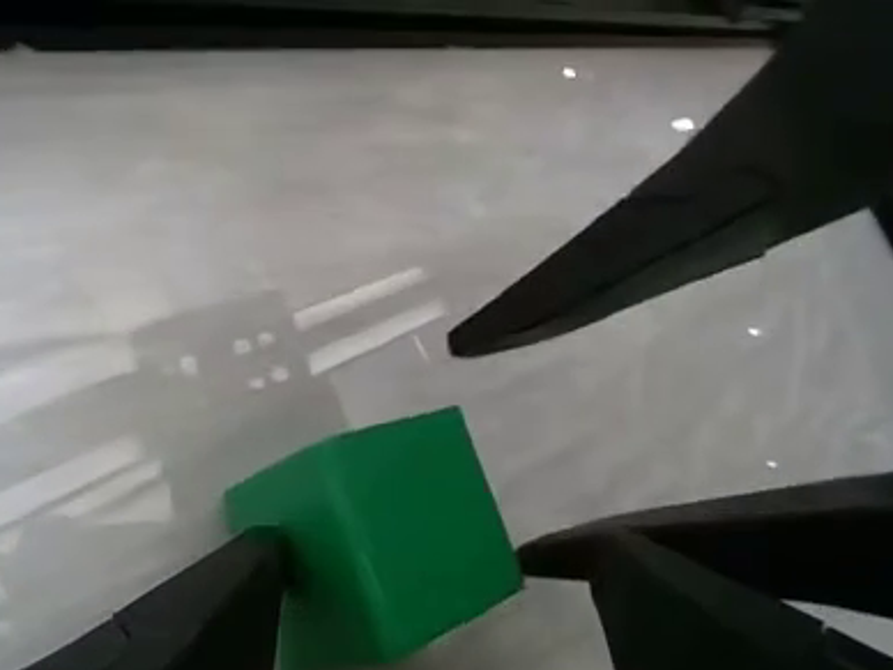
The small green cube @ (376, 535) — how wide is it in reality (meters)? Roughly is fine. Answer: 0.03 m
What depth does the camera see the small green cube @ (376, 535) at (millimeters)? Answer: 96 mm
